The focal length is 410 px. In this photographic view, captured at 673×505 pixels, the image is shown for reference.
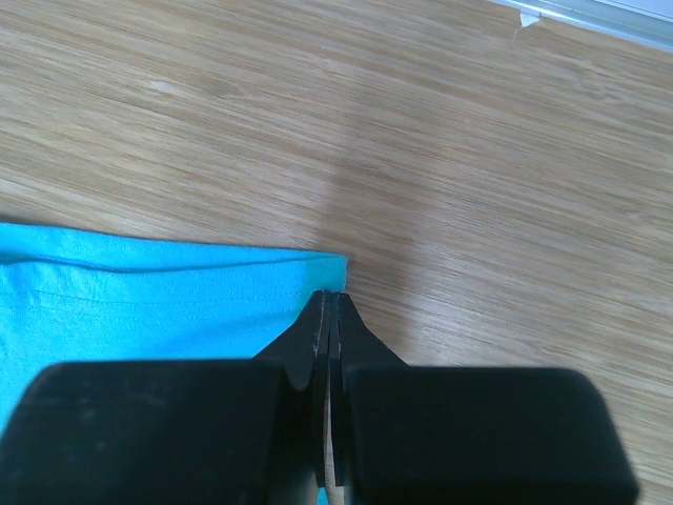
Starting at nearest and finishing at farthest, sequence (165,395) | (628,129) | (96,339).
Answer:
(165,395) < (628,129) < (96,339)

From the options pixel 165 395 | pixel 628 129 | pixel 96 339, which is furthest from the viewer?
pixel 96 339

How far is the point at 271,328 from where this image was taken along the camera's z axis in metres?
0.155

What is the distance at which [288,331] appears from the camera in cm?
10.4

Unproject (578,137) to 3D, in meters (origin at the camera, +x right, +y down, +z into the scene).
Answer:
(0.082, -0.039, 0.139)

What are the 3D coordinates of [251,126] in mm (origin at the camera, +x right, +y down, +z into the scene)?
(-31, -45, 146)

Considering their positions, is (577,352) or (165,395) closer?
(165,395)

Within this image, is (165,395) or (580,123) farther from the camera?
(580,123)

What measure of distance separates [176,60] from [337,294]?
10.0 centimetres

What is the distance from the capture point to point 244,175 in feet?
0.489

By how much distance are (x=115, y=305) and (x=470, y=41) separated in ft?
0.523

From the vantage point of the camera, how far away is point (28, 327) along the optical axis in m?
0.159

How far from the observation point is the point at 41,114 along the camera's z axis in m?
0.151

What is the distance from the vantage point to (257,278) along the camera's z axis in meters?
0.152

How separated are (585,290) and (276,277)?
112 millimetres

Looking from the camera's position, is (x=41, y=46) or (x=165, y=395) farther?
(x=41, y=46)

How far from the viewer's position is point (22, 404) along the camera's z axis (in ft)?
0.110

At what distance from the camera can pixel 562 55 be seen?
13.6 centimetres

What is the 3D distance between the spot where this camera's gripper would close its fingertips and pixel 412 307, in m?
0.031

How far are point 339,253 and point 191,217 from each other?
2.22 inches

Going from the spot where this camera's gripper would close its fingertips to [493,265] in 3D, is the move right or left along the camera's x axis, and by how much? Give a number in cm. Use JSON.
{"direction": "right", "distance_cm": 5.9}

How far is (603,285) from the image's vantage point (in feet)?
0.480

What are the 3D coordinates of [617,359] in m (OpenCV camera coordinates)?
(0.103, 0.039, 0.150)

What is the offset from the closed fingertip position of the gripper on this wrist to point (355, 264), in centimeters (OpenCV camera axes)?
(0.9, -1.3, 0.2)

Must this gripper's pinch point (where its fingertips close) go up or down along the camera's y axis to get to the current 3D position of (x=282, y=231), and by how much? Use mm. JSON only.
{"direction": "up", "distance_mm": 25}

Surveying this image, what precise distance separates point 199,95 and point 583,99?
13.2 centimetres

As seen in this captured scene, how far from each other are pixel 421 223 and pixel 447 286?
0.025 metres
